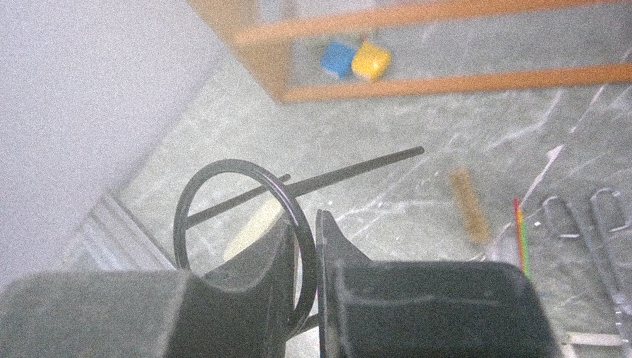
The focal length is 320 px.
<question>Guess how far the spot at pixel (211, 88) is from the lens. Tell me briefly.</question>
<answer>Close to 21.8in.</answer>
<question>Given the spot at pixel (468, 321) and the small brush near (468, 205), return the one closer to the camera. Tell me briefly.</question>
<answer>The spot at pixel (468, 321), it seems.</answer>
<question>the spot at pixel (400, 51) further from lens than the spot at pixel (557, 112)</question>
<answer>yes</answer>
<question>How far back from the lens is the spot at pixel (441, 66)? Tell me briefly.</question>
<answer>About 17.6in from the camera.</answer>
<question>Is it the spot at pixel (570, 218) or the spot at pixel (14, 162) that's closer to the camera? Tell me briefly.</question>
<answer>Looks like the spot at pixel (570, 218).</answer>
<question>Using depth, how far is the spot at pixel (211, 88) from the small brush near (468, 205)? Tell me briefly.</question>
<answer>17.4in or so.</answer>
